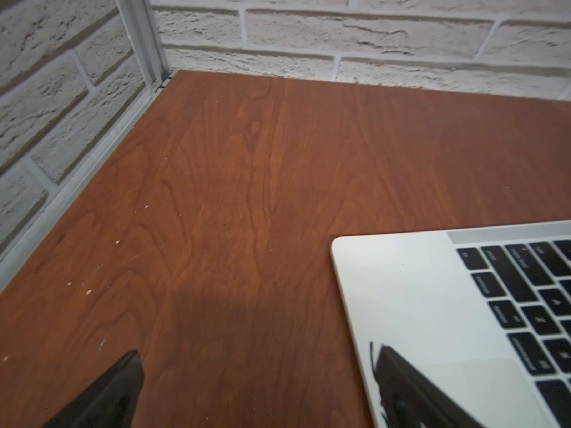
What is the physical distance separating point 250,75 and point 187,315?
1.087 feet

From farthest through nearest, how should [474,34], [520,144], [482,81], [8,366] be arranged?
[482,81] > [474,34] > [520,144] > [8,366]

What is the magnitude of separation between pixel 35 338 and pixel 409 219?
29.1 cm

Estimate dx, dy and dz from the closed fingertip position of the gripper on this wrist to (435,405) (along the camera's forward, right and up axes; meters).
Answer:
(-0.025, 0.050, 0.004)

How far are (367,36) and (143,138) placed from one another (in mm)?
327

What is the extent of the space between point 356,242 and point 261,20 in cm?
33.7

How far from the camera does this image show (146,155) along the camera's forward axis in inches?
10.01

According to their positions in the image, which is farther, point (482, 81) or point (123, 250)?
point (482, 81)

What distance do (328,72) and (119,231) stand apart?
35.7cm

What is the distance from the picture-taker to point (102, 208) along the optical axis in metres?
0.21

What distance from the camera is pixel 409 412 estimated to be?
7.8cm

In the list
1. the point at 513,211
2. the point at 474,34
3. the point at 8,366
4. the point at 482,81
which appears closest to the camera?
the point at 8,366

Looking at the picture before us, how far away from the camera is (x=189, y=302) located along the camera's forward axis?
0.16 m

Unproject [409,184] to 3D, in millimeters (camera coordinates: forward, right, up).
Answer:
(241, 115, 25)

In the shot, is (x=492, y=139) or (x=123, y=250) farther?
(x=492, y=139)

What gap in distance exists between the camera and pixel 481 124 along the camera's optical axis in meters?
0.30

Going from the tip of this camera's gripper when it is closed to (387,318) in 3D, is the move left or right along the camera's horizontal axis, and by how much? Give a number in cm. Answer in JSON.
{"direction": "right", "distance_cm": 7.5}

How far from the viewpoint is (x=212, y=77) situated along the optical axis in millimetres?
357

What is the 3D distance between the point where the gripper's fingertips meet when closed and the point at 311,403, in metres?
0.07

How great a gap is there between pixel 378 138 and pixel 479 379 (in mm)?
215

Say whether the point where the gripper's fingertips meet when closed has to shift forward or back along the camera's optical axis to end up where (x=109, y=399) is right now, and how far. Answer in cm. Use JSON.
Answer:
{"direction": "back", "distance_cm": 2.8}

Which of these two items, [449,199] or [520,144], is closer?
[449,199]

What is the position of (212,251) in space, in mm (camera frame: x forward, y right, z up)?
(188, -59, -29)

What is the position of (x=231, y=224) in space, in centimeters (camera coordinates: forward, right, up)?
(20.3, -4.8, -0.9)

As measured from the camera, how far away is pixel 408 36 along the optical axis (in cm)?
34.9

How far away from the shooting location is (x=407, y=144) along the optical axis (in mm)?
278

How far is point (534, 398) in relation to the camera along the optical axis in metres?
0.14
